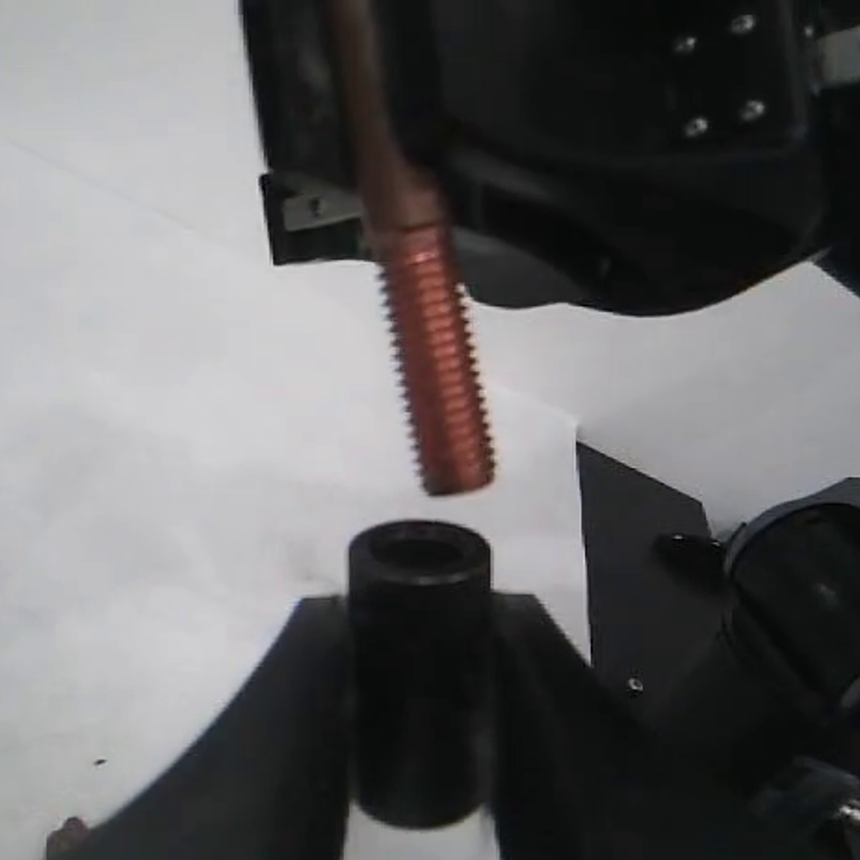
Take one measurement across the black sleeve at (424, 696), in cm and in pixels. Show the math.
True size ~ 3.5 cm
Edge pixels: (416, 520), (430, 828)
Size in the image = sqrt((430 - 416)**2 + (828 - 520)**2) = 308 px
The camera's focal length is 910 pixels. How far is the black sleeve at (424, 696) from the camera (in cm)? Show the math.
Distance = focal length * true size / size in the image = 910 * 3.5 / 308 = 10.3 cm
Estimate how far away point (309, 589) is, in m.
0.457
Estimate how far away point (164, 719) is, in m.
0.366
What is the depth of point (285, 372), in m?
0.615
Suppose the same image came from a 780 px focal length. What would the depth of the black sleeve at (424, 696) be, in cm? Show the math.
Distance = focal length * true size / size in the image = 780 * 3.5 / 308 = 8.9 cm
